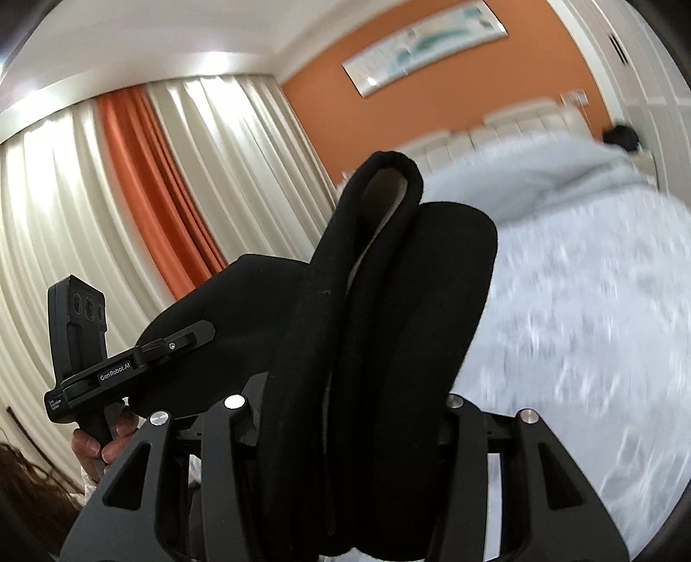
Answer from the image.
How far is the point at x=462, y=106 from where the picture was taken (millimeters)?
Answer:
Somewhere near 1523 mm.
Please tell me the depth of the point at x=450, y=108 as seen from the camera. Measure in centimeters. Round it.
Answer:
About 158 cm.
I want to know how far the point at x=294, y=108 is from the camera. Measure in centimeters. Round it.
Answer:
The point at x=294, y=108 sits about 228 cm away.
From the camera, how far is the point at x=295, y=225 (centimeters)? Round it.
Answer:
Approximately 208 cm.
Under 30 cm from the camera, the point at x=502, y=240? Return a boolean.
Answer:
false
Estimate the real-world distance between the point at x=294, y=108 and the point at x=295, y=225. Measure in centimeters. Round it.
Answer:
Around 134 cm.
